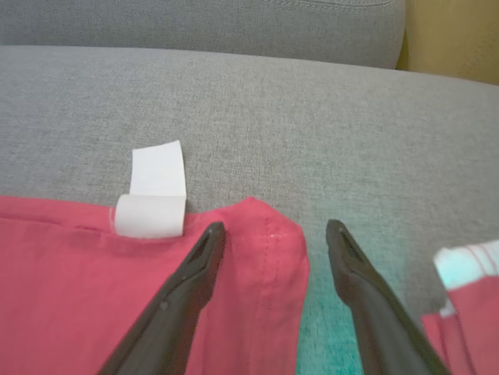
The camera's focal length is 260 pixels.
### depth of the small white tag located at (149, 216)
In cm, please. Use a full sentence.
The distance from the camera to the small white tag located at (149, 216) is 10.7 centimetres.

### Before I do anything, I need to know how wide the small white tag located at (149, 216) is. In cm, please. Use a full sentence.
The true width of the small white tag located at (149, 216) is 2.7 centimetres.

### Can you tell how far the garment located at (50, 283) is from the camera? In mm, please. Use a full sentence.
From the viewpoint of this photo, the garment located at (50, 283) is 98 millimetres away.

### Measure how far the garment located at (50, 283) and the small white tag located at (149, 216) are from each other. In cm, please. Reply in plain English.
Straight-line distance, the garment located at (50, 283) to the small white tag located at (149, 216): 4.5 centimetres.

